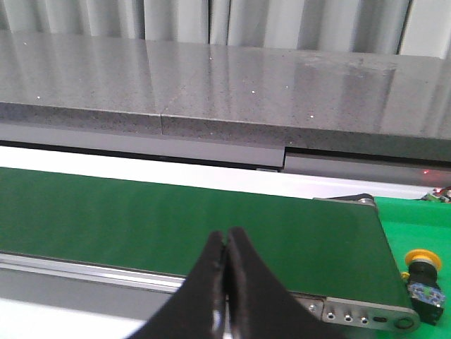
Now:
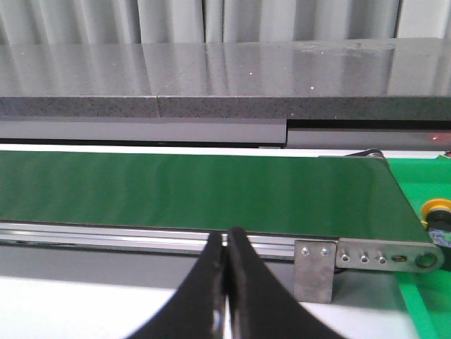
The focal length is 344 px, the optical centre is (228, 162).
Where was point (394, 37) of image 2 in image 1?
[398, 51]
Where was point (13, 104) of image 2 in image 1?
[18, 110]
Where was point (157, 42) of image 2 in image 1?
[161, 38]
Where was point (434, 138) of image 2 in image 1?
[426, 173]
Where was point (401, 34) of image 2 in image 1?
[404, 49]
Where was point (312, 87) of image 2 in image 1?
[312, 116]
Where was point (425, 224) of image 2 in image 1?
[407, 275]
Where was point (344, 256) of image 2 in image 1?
[330, 313]
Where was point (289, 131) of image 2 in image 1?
[287, 156]
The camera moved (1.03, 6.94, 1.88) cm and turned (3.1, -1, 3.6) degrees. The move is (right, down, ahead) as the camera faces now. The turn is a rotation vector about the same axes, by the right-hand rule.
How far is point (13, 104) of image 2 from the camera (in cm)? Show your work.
Match in image 1: (18, 110)
Lens distortion: small
Corrected for the turn = (18, 110) rotated by (-3.1, 1, -3.6) degrees = (25, 142)
Parallax in y = 142 - 104 = 38 px
Pixels from centre = 142 - 162 = -20 px
Depth = (focal length · move down - pixels from centre · move ahead) / parallax = (344 · 6.94 - (-20) · 1.88) / 38 = (2387.36 - (-37.6)) / 38 = 2424.96 / 38 = 63.8 cm
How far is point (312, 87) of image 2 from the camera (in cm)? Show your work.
Match in image 1: (312, 116)
Lens distortion: small
Corrected for the turn = (312, 116) rotated by (-3.1, 1, -3.6) degrees = (315, 129)
Parallax in y = 129 - 87 = 42 px
Pixels from centre = 129 - 162 = -33 px
Depth = (focal length · move down - pixels from centre · move ahead) / parallax = (344 · 6.94 - (-33) · 1.88) / 42 = (2387.36 - (-62.04)) / 42 = 2449.4 / 42 = 58.3 cm
